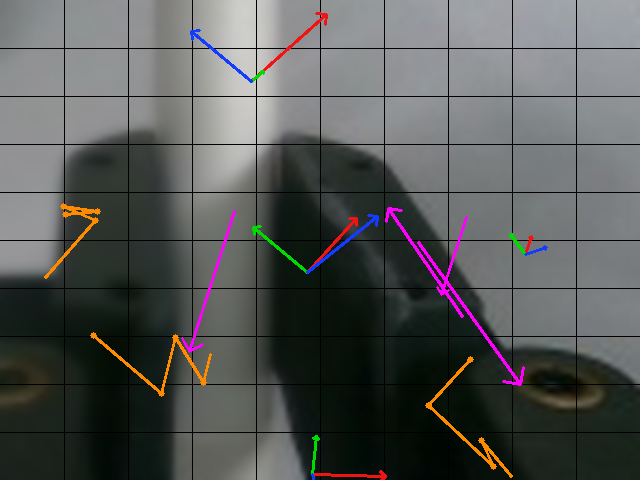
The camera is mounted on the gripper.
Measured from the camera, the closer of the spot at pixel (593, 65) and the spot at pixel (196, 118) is the spot at pixel (196, 118).
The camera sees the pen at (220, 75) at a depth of 9.1 centimeters.
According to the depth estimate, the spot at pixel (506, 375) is 7.9 centimeters from the camera.
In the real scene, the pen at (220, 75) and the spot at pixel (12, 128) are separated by 11.4 centimeters, point to point.
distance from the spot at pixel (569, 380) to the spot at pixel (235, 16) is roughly 3.9 centimeters
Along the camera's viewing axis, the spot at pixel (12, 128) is 19.3 centimeters out.
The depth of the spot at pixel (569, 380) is 8.0 centimeters.
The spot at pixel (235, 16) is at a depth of 8.9 centimeters.
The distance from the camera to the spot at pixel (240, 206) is 10.0 centimeters.
